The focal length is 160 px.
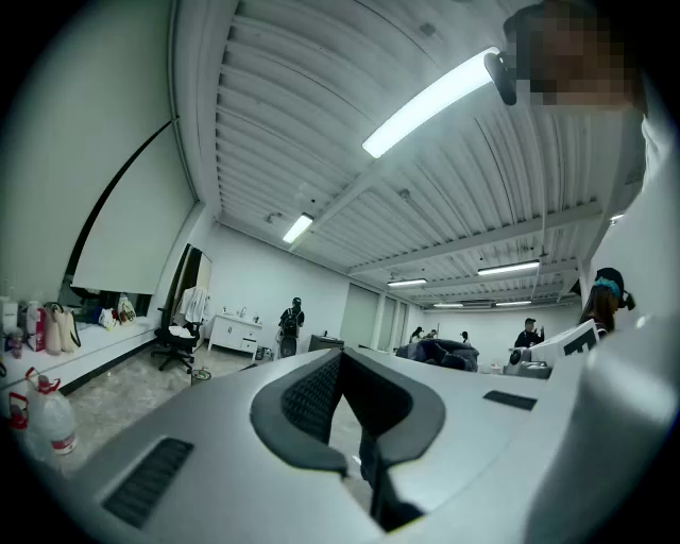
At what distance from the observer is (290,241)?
317.5cm

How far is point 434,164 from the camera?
140.5 centimetres

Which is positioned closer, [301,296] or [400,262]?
[400,262]

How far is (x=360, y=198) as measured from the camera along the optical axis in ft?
7.153

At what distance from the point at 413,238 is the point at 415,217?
620mm

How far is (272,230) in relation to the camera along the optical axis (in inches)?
145.42

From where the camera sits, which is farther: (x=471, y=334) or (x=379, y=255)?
(x=471, y=334)

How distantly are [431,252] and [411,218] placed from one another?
3.089 ft

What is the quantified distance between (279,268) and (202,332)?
2448 millimetres

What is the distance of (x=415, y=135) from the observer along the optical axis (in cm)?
116.8

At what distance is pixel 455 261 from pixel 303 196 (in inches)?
137.71

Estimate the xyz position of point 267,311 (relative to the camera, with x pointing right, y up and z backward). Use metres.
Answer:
(-1.880, -1.017, -3.798)

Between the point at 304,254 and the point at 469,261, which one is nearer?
the point at 469,261

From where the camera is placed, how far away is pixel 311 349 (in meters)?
4.107

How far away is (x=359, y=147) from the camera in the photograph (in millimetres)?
1441

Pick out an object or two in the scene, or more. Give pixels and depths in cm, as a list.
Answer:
- person (289, 324): 304.2 cm

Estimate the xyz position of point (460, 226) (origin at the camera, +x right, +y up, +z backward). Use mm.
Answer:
(1919, 727, -2176)

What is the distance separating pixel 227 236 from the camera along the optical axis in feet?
11.420
